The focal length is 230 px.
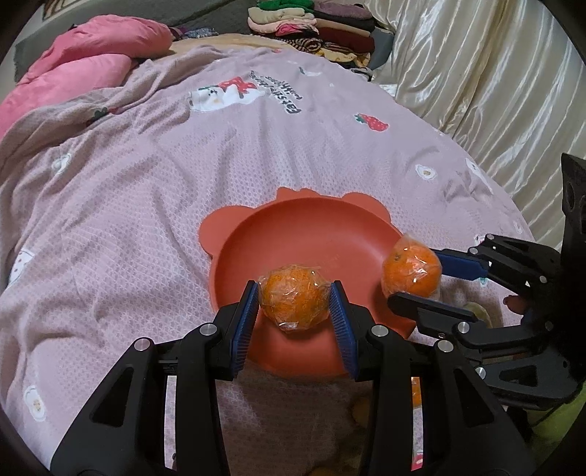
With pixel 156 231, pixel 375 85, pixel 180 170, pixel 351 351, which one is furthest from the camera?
pixel 375 85

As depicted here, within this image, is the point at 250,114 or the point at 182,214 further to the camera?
the point at 250,114

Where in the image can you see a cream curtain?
(476,73)

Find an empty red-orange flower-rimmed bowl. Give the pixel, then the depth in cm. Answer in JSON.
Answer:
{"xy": [256, 238], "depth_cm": 15.8}

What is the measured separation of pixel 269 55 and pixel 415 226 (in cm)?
71.0

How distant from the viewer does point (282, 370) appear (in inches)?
4.32

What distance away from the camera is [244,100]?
31.0 cm

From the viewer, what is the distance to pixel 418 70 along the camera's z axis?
3.168ft

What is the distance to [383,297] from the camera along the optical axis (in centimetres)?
15.8

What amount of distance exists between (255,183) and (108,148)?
204 millimetres

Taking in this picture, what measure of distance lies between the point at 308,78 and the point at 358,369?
565 mm

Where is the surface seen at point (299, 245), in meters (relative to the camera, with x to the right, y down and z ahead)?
(0.005, 0.008, 0.173)

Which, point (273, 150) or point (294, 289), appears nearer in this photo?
point (294, 289)

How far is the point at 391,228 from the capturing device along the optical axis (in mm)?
181

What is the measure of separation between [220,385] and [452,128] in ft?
5.53

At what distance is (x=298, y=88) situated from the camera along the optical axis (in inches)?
15.13

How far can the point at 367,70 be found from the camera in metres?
1.24

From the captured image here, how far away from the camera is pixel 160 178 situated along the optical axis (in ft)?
0.57

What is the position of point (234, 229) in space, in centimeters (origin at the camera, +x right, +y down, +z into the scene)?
(-3.9, -0.3, 14.7)
